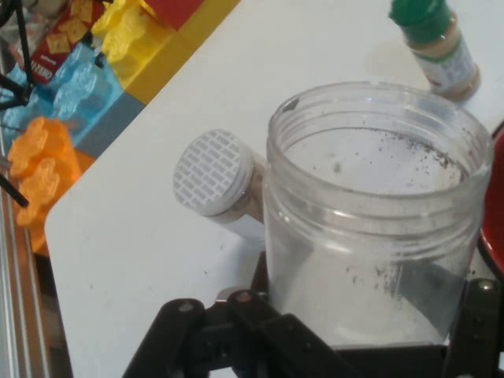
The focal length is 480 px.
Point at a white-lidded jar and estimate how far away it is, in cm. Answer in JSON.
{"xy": [219, 173], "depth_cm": 33.5}
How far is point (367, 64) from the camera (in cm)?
45.3
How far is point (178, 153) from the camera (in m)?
0.562
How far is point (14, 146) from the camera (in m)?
0.951
